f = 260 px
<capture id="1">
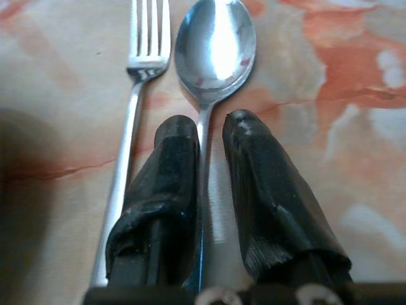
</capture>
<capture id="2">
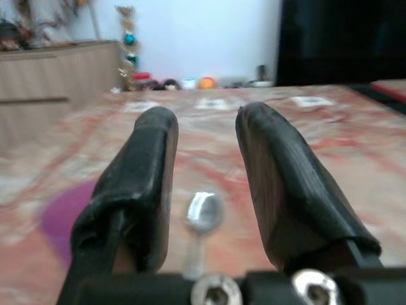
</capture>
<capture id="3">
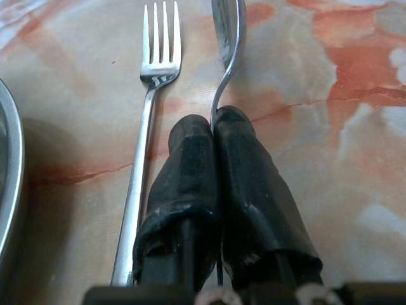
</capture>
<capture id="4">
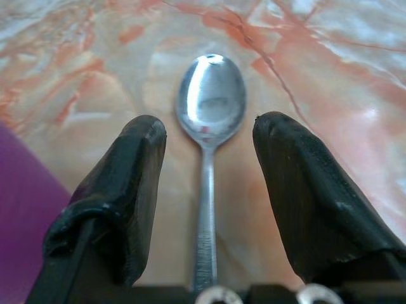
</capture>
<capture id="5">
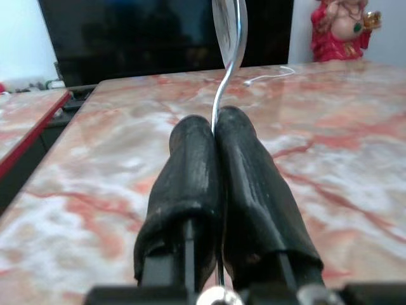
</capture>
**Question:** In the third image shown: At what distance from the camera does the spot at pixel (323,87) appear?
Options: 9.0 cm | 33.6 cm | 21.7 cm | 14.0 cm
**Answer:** 14.0 cm

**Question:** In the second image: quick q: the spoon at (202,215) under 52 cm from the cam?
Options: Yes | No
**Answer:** Yes

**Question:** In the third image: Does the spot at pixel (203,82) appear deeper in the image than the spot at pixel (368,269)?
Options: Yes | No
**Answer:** Yes

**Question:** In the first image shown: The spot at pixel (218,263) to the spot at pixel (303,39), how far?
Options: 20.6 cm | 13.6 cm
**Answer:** 13.6 cm

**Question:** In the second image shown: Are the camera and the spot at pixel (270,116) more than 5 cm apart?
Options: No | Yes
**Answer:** Yes

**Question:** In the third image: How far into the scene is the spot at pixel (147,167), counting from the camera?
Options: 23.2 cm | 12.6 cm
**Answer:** 12.6 cm

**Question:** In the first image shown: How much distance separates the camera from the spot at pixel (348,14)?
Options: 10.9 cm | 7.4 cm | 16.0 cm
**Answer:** 16.0 cm

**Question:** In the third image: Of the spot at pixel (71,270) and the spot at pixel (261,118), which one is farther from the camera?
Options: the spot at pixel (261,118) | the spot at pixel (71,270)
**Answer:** the spot at pixel (261,118)

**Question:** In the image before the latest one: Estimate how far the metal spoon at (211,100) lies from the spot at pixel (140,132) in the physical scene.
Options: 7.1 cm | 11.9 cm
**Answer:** 7.1 cm

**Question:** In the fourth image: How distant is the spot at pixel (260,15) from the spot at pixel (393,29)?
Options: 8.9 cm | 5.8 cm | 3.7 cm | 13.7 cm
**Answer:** 8.9 cm

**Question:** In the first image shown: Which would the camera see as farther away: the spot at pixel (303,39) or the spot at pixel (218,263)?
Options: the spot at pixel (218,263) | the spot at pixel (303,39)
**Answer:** the spot at pixel (303,39)

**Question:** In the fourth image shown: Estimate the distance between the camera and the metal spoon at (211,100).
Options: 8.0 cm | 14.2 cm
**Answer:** 14.2 cm

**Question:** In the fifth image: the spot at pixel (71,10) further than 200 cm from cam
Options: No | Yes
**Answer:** No

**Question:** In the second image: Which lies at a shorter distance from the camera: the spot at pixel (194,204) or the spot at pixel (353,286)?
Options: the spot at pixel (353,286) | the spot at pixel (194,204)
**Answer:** the spot at pixel (353,286)

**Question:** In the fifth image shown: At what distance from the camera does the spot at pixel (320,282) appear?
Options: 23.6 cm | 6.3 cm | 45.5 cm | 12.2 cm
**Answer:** 6.3 cm

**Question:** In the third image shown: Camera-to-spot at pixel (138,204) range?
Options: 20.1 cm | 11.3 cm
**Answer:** 11.3 cm

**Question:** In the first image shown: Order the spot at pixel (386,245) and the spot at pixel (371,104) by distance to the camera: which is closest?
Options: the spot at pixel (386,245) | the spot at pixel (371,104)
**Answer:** the spot at pixel (386,245)

